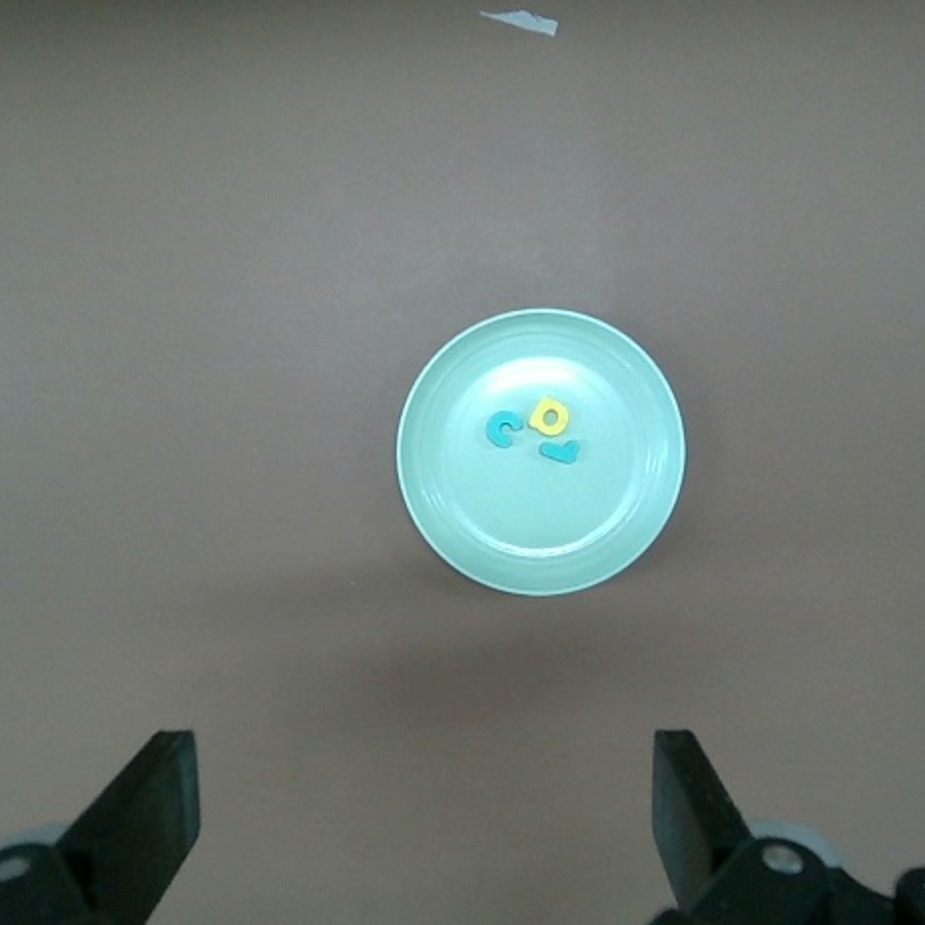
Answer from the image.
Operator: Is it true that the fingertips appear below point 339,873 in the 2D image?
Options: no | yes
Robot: no
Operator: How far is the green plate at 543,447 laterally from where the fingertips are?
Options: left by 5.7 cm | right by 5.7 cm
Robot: right by 5.7 cm
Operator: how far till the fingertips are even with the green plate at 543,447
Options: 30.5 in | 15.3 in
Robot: 15.3 in
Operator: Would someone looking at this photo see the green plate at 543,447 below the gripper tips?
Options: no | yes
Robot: no
